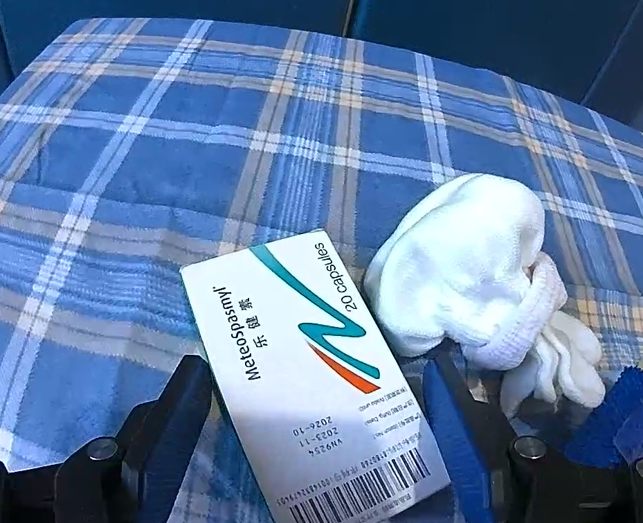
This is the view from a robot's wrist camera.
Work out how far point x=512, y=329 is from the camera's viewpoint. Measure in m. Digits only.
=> 0.109
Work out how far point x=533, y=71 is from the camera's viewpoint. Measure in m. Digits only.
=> 0.533
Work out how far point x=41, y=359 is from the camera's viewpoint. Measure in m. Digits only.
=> 0.117
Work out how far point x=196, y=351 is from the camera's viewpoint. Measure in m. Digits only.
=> 0.129
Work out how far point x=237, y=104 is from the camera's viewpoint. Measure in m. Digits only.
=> 0.202
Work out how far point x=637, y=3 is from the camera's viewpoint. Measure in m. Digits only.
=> 0.437
